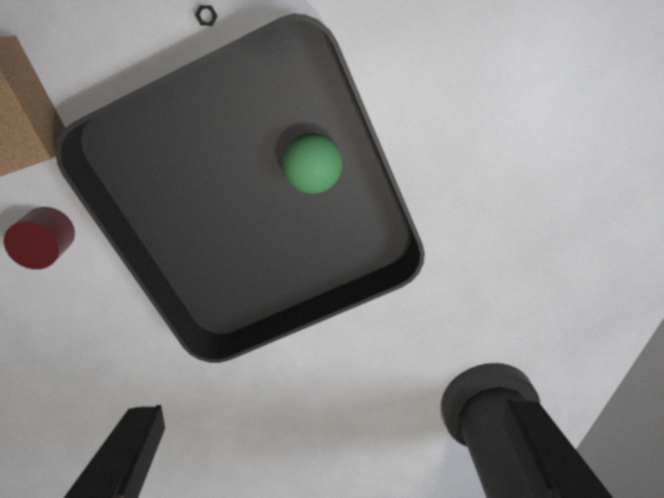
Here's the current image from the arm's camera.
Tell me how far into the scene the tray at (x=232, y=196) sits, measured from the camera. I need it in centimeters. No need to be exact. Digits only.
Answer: 41
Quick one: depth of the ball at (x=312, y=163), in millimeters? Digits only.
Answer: 365
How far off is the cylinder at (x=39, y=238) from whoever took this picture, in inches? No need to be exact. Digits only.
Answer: 15
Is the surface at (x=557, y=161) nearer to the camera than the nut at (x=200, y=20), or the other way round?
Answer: nut at (x=200, y=20)
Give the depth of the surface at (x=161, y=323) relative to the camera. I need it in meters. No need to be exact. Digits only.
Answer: 0.46
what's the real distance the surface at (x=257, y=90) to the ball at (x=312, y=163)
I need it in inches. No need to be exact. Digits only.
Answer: 3
